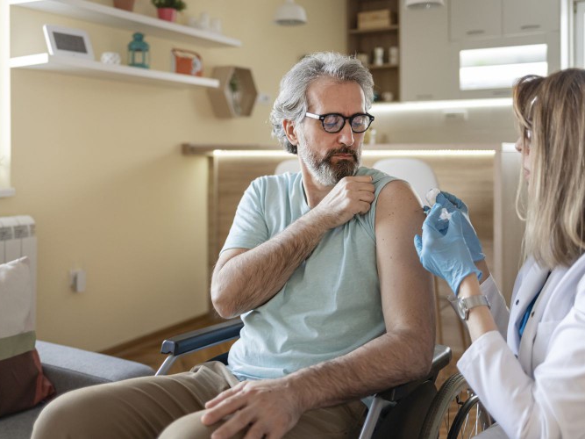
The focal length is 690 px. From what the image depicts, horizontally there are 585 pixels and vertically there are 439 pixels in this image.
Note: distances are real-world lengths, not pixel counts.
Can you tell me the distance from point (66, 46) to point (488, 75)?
366 cm

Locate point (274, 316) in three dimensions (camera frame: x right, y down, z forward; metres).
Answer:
(-0.04, 0.22, 1.59)

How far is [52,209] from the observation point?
11.2 ft

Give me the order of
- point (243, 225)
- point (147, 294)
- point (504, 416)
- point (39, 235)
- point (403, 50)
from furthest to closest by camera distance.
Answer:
1. point (403, 50)
2. point (147, 294)
3. point (39, 235)
4. point (243, 225)
5. point (504, 416)

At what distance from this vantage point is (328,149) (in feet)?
5.66

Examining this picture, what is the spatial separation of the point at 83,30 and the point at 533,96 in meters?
2.77

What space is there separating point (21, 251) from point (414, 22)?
405 cm

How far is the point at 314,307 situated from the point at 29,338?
87cm

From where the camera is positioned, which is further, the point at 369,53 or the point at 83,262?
the point at 369,53

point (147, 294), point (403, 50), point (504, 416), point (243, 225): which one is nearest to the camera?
point (504, 416)

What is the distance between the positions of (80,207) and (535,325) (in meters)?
2.81

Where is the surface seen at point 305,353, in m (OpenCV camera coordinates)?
(0.03, 0.29, 1.51)

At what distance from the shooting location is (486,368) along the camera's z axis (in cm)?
117

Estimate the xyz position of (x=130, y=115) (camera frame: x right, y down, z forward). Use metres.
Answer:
(-0.90, -0.58, 3.87)

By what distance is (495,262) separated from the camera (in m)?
3.50

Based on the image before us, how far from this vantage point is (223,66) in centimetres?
455

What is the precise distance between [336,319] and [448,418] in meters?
0.56

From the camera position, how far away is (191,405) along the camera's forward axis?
1487 mm

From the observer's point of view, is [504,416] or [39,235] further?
[39,235]

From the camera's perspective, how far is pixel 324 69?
172 centimetres

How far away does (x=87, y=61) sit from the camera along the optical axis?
324 centimetres

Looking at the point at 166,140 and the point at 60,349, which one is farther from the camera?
the point at 166,140

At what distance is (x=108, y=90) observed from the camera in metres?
3.70
